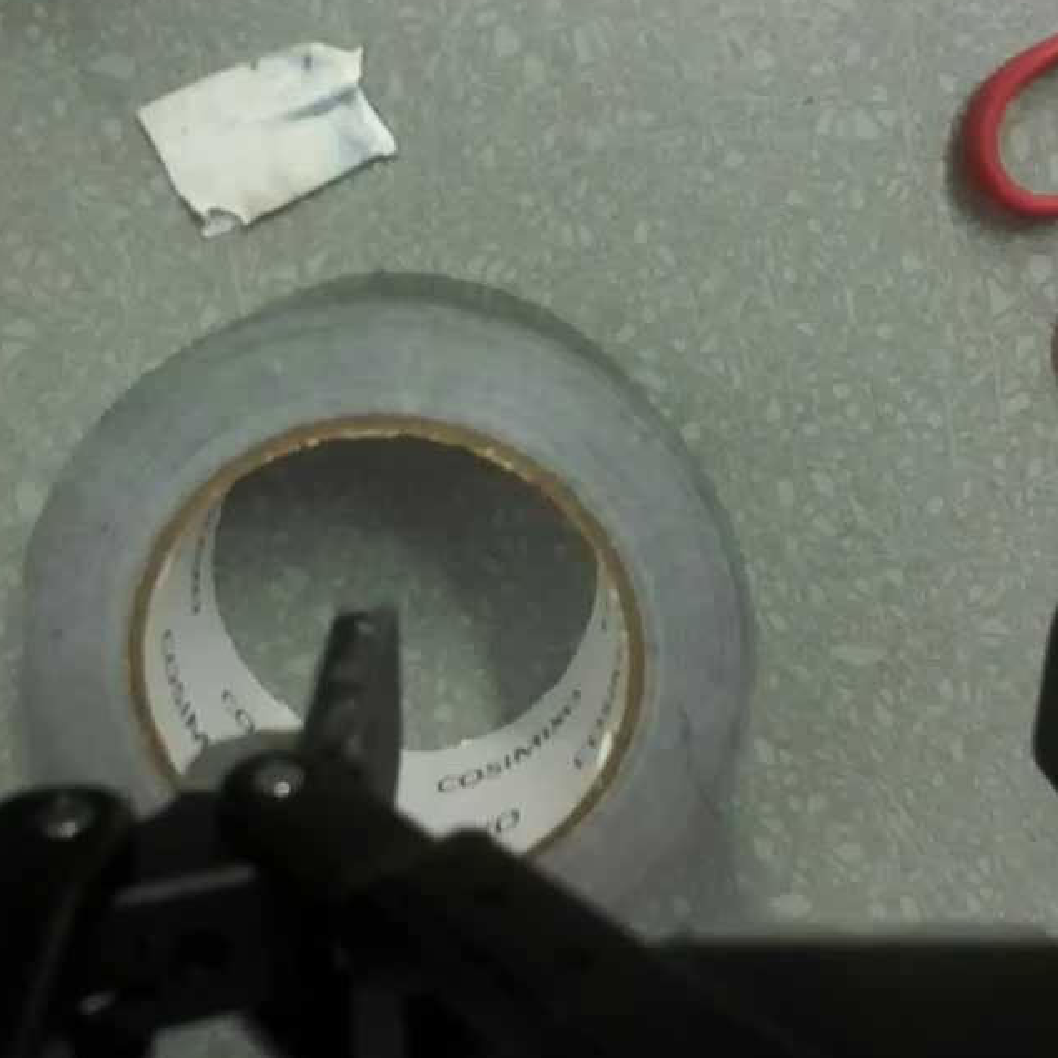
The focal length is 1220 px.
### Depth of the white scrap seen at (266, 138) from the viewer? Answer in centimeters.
22.2 centimeters

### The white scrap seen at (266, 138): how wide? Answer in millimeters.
26 millimeters

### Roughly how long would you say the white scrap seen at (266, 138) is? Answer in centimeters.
3.9 centimeters

